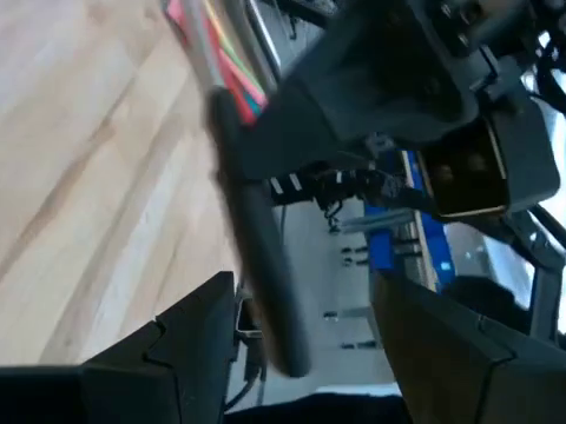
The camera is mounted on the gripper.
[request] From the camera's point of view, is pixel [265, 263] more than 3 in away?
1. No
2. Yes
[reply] 2. Yes
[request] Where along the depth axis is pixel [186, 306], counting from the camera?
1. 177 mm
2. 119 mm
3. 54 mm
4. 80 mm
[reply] 4. 80 mm
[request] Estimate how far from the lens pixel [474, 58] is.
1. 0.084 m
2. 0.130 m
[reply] 2. 0.130 m
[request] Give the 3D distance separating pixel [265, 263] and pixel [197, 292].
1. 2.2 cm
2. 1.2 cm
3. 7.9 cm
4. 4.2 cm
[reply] 4. 4.2 cm
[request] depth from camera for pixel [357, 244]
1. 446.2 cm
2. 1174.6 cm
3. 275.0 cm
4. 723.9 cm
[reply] 1. 446.2 cm
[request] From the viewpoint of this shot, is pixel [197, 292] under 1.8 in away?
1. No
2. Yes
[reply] 1. No
